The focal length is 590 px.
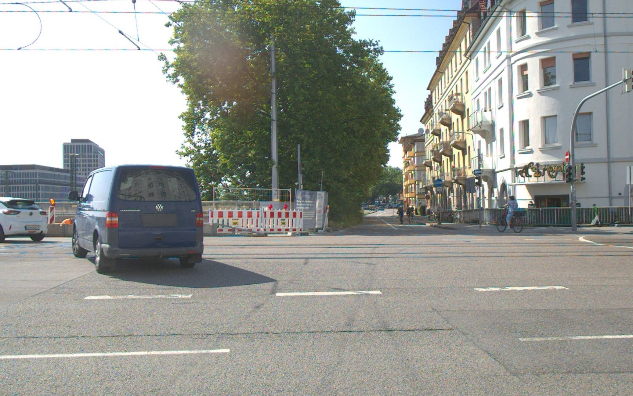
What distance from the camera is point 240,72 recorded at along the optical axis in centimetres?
3294

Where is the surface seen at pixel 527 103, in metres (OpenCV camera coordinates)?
(13.42, -5.71, 37.32)

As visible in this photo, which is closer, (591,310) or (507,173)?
(591,310)

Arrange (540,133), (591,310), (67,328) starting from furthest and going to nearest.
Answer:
1. (540,133)
2. (591,310)
3. (67,328)

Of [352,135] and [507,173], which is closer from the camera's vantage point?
[352,135]

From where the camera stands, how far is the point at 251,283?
32.9 ft

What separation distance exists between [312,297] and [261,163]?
26.6 metres

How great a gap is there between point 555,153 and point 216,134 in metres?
20.6

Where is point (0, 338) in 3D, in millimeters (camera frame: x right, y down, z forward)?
(-3312, 1402, 6309)

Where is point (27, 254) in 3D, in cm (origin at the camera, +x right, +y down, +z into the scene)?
(-681, 128, 1417)

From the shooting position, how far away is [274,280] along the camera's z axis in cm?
1013

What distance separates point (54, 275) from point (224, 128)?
24586mm

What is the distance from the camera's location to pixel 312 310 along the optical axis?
25.3 feet

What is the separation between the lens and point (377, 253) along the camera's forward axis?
14.2 m

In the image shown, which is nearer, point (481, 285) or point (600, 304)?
point (600, 304)

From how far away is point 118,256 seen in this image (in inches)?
406

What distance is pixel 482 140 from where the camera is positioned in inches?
1928

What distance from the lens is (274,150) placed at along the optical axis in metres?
34.4

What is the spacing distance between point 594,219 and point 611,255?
62.9 ft

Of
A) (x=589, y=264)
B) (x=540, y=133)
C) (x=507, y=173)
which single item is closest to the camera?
(x=589, y=264)

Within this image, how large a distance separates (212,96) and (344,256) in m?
23.6

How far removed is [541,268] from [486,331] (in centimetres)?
528

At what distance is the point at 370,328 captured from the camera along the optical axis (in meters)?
6.77
